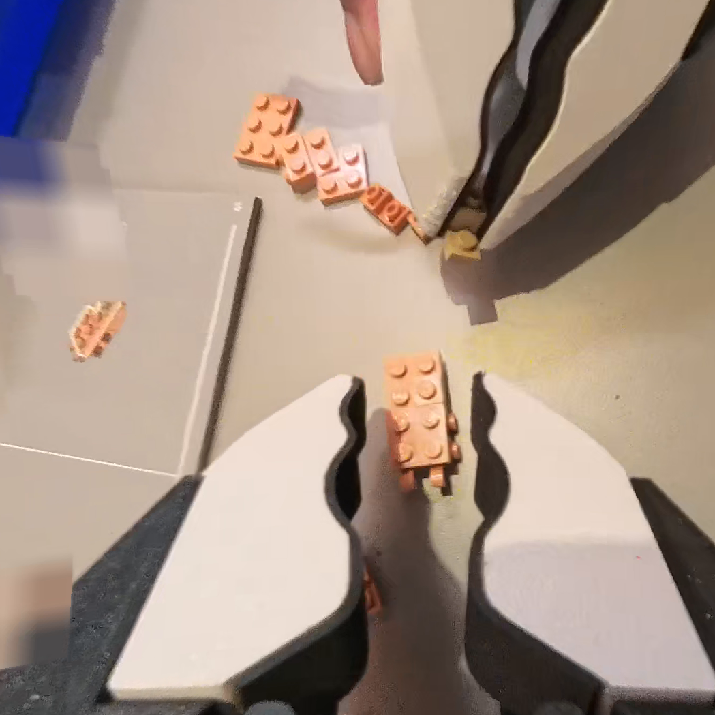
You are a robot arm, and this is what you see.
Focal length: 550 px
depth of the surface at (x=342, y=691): 7 centimetres
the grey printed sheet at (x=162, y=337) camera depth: 19 centimetres
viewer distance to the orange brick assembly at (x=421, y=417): 15 centimetres
